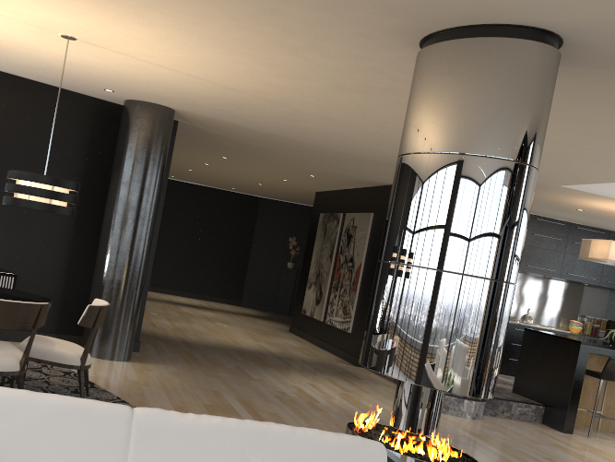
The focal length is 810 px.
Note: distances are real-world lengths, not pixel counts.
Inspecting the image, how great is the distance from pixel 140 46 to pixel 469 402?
5.47 m

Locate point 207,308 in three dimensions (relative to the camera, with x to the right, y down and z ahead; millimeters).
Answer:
(-2158, 1678, 17459)

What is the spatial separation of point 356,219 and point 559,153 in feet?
19.7

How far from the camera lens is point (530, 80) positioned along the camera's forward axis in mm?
4134

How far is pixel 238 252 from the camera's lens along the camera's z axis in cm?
1986

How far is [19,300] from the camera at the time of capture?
18.4 feet

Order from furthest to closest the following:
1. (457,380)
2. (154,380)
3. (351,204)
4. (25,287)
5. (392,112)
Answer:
1. (351,204)
2. (25,287)
3. (154,380)
4. (392,112)
5. (457,380)

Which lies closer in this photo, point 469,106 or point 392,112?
point 469,106

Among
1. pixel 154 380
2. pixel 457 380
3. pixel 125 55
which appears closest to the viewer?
pixel 457 380

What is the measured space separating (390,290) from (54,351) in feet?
9.29

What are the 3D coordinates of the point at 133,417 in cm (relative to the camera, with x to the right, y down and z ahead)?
(-60, 65, 276)

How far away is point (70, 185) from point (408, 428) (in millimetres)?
3096

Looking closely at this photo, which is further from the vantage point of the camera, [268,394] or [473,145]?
[268,394]

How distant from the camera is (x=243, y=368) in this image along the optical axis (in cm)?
967

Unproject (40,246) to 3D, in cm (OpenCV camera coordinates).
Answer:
(-285, 16, 850)

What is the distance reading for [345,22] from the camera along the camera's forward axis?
15.0ft

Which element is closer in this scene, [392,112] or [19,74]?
[392,112]

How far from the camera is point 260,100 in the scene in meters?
7.28

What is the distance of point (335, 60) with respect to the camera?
214 inches

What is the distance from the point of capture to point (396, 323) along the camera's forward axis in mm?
4296

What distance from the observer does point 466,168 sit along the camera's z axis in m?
4.17

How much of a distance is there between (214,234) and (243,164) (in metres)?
6.83

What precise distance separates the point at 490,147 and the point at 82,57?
3953mm
